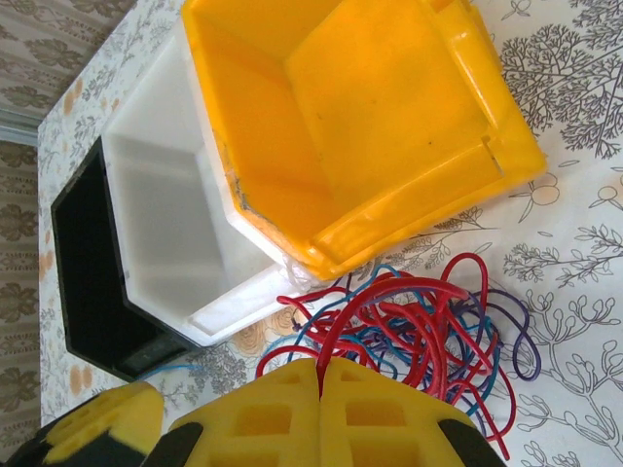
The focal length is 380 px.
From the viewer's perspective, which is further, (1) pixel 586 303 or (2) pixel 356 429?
(1) pixel 586 303

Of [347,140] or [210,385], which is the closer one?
[347,140]

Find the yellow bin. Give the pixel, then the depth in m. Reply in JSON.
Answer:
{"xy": [360, 127], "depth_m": 0.233}

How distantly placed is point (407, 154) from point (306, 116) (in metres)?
0.083

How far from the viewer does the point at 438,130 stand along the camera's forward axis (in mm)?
203

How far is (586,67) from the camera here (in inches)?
6.47

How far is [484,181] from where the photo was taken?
155mm

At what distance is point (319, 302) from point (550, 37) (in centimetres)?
18.8

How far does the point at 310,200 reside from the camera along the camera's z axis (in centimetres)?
21.8

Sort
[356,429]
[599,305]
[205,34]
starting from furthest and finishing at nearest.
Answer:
[205,34] → [599,305] → [356,429]

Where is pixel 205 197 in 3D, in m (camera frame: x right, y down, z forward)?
(-0.094, -0.031, 0.330)

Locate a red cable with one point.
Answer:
[336,332]

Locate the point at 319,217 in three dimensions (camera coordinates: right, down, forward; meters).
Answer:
(0.003, -0.009, 0.217)

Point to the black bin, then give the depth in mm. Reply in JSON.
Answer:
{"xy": [89, 303], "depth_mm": 335}

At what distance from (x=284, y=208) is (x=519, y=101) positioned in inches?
4.93

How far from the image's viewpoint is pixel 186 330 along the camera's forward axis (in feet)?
0.864

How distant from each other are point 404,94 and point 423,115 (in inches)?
0.72

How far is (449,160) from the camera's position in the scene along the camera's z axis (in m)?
0.154

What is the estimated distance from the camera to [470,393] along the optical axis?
0.182 m

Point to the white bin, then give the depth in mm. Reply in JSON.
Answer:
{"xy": [166, 224], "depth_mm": 288}

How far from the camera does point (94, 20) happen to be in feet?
1.697
